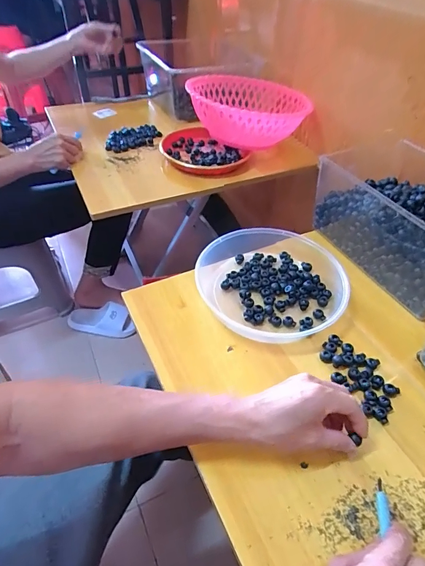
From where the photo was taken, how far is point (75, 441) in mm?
333

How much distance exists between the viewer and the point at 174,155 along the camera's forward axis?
0.890 metres

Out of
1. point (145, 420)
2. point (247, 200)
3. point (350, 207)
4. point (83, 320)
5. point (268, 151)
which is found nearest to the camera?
point (145, 420)

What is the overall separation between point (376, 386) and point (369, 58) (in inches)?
43.03

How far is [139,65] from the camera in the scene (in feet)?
4.880

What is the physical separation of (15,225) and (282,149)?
0.718 metres

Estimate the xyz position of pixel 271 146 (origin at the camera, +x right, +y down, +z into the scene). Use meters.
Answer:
(0.150, -0.345, 0.916)

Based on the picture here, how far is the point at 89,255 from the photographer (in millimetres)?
1131

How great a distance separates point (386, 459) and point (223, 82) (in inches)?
38.33

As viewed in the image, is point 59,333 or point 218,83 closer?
point 218,83

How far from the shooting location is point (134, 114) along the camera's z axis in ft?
3.633

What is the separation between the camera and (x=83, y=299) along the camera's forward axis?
46.90 inches

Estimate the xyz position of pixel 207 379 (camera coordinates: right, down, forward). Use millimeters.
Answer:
(-7, 136, 511)

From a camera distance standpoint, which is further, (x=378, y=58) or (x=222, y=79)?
(x=378, y=58)

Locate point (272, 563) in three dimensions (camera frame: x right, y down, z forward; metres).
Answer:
(0.057, 0.267, 0.345)

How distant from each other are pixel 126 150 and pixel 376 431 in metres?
0.821

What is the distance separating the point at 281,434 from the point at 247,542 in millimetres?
108

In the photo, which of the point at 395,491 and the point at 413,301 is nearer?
the point at 395,491

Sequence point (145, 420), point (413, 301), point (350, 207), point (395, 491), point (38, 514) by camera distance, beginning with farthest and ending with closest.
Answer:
point (350, 207)
point (413, 301)
point (38, 514)
point (395, 491)
point (145, 420)

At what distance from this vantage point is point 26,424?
323mm

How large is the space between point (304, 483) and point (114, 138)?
89.1 cm

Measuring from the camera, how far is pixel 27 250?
1.006 meters

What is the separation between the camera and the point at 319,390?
367 millimetres
